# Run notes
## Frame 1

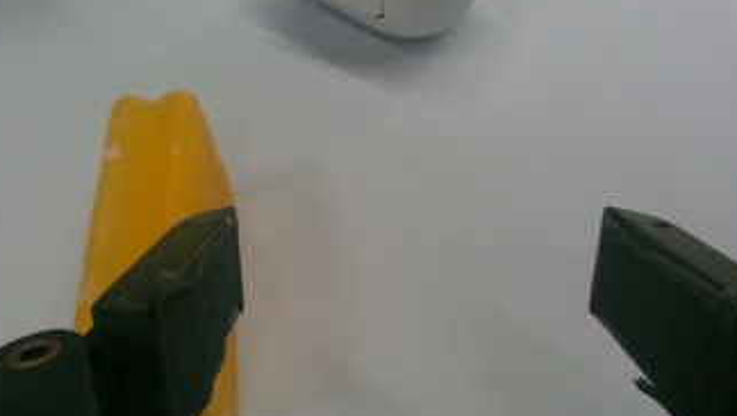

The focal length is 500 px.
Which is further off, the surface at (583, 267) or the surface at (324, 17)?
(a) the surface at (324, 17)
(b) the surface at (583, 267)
(a)
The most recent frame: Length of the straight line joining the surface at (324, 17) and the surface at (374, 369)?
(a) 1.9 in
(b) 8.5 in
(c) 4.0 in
(b)
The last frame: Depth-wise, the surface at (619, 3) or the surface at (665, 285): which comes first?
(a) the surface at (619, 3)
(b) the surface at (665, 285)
(b)
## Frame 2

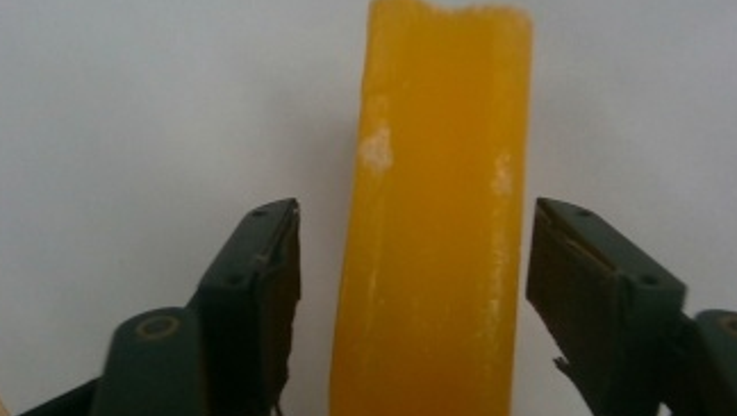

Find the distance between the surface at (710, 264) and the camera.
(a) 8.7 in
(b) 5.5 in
(b)
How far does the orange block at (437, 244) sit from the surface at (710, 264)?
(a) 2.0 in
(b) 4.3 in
(b)
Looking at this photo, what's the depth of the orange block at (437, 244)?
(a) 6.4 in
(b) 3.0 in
(b)
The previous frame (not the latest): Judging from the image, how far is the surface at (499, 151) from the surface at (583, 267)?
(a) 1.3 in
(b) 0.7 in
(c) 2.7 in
(c)
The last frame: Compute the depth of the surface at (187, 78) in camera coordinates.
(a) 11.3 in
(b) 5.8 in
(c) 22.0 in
(b)
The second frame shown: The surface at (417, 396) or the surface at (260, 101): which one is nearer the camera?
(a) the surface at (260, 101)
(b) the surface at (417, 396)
(b)
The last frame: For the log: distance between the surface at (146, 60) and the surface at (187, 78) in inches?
0.5 in
